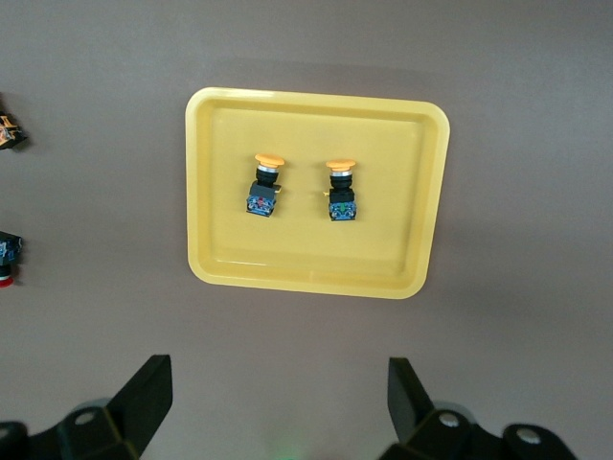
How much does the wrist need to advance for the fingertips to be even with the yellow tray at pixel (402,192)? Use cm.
35.8 centimetres forward.
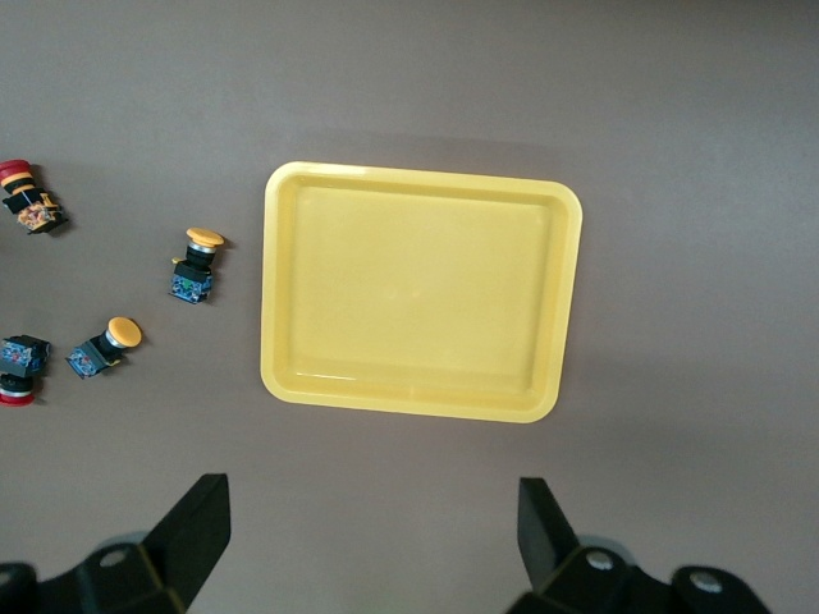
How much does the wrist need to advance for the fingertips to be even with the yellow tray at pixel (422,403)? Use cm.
38.8 centimetres forward.
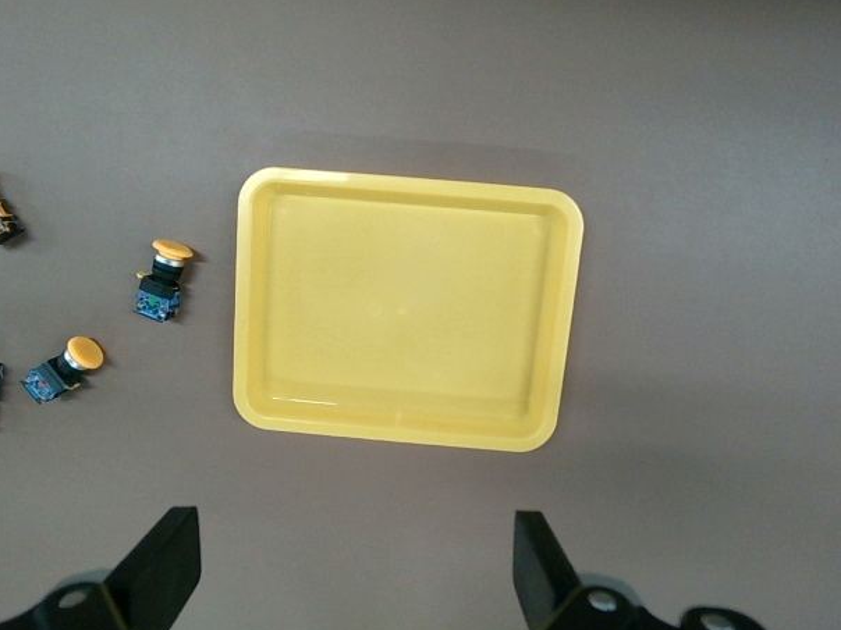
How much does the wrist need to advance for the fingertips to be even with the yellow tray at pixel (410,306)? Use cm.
40.6 centimetres forward.
